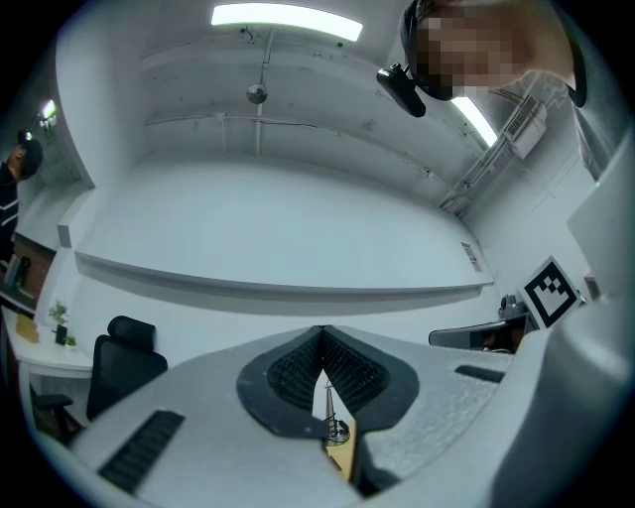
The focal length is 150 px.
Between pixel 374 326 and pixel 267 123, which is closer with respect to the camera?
pixel 374 326

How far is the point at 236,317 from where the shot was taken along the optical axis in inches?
32.88

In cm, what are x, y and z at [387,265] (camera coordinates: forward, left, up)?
(119.9, -57.9, -10.7)

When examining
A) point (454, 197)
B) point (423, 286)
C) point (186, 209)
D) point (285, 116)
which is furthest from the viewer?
point (454, 197)

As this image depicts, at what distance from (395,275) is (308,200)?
1.022 m

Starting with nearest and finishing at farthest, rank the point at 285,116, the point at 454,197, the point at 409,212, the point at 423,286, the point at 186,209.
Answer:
the point at 186,209 → the point at 423,286 → the point at 285,116 → the point at 409,212 → the point at 454,197

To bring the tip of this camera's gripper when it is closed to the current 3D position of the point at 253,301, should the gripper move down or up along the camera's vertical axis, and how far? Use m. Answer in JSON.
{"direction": "down", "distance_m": 0.267}

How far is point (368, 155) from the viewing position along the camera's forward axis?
1.738 meters

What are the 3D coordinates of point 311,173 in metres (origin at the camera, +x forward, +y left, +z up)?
(1.669, 0.093, 0.955)

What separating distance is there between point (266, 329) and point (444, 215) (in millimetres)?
3388

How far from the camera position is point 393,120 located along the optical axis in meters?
1.496

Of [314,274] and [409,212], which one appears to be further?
[409,212]

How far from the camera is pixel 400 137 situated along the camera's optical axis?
1.683 meters

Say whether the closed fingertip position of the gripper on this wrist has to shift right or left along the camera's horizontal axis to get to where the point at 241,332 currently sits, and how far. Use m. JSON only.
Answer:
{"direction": "left", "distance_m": 0.480}

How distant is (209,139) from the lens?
1353 mm

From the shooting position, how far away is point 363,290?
1064 mm

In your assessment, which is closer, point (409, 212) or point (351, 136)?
point (351, 136)

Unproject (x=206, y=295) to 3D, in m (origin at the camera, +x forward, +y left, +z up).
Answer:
(0.843, 0.744, -0.283)

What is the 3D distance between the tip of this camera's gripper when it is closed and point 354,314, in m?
1.064

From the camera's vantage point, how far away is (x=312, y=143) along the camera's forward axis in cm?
160.1

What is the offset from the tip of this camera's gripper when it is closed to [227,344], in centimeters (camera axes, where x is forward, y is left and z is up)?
(62.2, 55.2, -49.7)

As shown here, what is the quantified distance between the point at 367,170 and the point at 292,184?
1.176m

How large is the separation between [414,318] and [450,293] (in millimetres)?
849

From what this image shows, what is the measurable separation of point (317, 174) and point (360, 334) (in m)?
1.891

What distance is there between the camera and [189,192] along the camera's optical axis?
103.7 centimetres

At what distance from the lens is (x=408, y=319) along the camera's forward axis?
1.138m

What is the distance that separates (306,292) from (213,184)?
129.6cm
